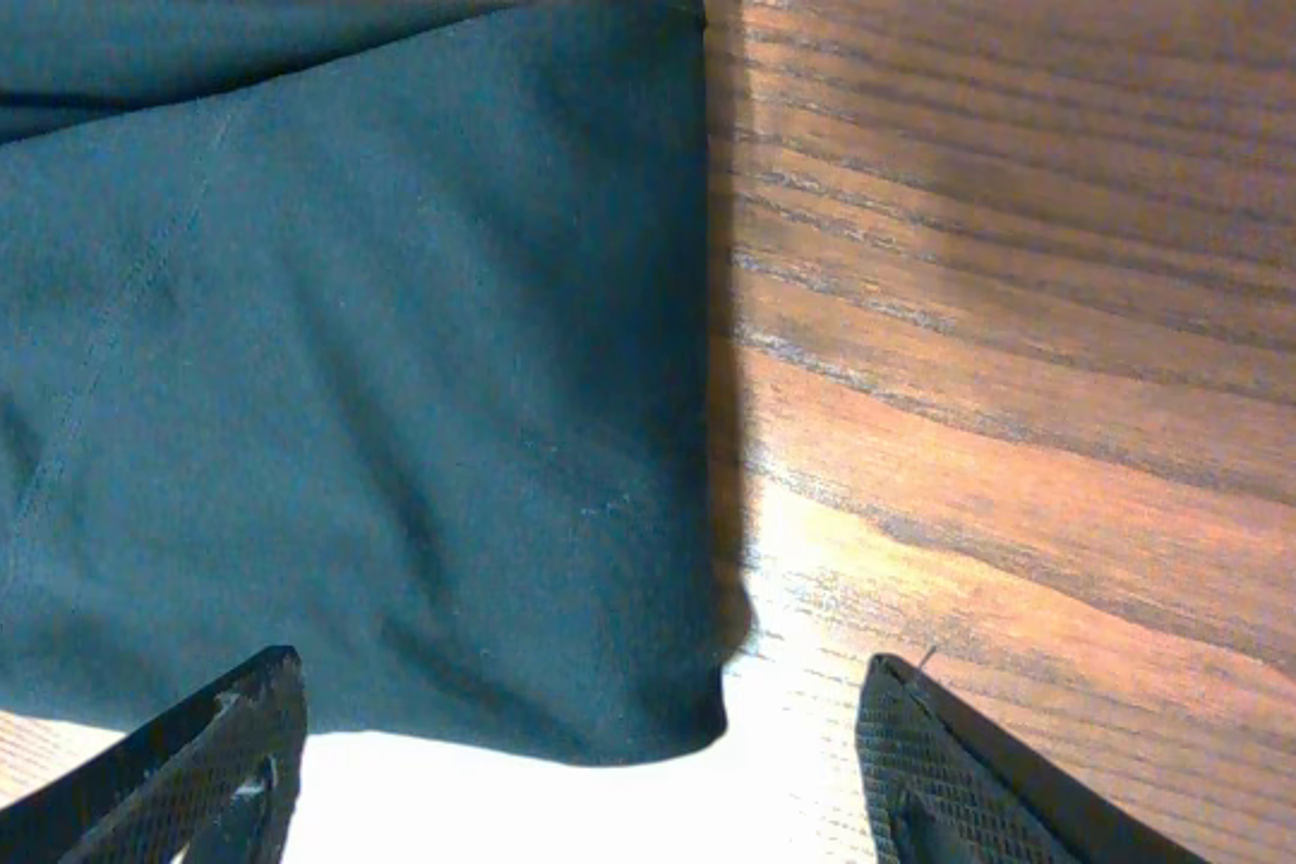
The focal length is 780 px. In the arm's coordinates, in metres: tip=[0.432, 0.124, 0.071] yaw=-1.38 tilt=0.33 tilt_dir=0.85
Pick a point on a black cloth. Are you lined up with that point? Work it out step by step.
Black cloth: at (267, 250)
Spot straight below the gripper: (654, 537)
Offset right in the image ≈ -0.089 m
Offset up in the image ≈ 0.060 m
Image right, in the arm's axes = (cos(yaw), sin(yaw)) = (cos(-1.38), sin(-1.38)) = (0.190, -0.982)
Image up, in the arm's axes = (-sin(yaw), cos(yaw)) = (0.982, 0.190)
Move = offset right · image right + offset up · image up = -0.089 · (0.190, -0.982) + 0.060 · (0.982, 0.190) = (0.042, 0.099) m
Target = tip + move = (0.432, 0.124) + (0.042, 0.099) = (0.474, 0.223) m
Distance to move = √(0.042² + 0.099²) = 0.108 m
Lined up (within 0.02 m)? 0.108 ≥ 0.02, so no
